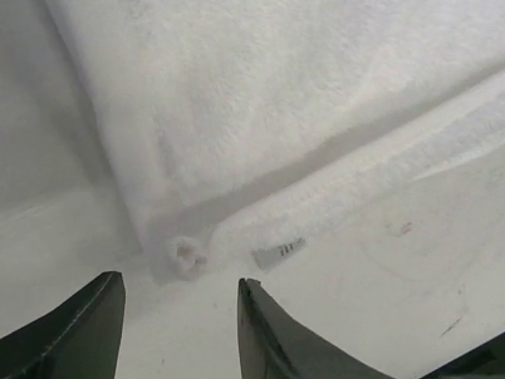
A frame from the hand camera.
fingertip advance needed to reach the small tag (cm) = 6.0
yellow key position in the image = Not visible
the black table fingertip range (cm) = Not found
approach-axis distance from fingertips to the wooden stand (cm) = Not in this picture
